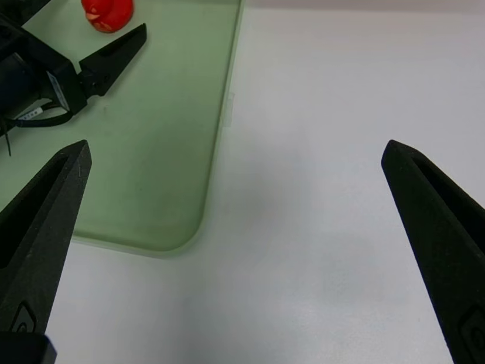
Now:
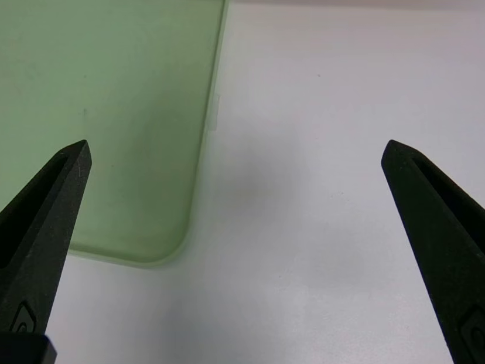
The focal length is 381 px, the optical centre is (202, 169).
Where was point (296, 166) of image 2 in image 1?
[307, 164]
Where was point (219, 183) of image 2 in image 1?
[232, 180]
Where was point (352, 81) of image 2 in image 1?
[364, 83]
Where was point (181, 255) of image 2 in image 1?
[193, 249]
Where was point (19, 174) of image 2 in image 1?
hidden
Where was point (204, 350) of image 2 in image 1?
[214, 344]
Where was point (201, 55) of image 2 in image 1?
[216, 58]
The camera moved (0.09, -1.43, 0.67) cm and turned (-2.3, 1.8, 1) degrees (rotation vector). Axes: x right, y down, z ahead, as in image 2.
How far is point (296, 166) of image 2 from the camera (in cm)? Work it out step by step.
Match in image 1: (307, 164)
Lens distortion: small
With the camera's turn undone = (307, 164) rotated by (2.3, -1.8, -1) degrees = (294, 147)
Shift in y = 147 - 166 = -19 px
Pixels from centre = 147 - 169 = -22 px
Depth = (focal length * move down - pixels from centre * move ahead) / shift = (381 * (-1.43) - (-22) * 0.67) / (-19) = (-544.83 - (-14.74)) / (-19) = -530.09 / (-19) = 27.9 cm
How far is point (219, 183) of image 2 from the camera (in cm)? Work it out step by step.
Match in image 1: (232, 180)
Lens distortion: small
With the camera's turn undone = (232, 180) rotated by (2.3, -1.8, -1) degrees = (220, 164)
Shift in y = 164 - 183 = -19 px
Pixels from centre = 164 - 169 = -5 px
Depth = (focal length * move down - pixels from centre * move ahead) / shift = (381 * (-1.43) - (-5) * 0.67) / (-19) = (-544.83 - (-3.35)) / (-19) = -541.48 / (-19) = 28.5 cm
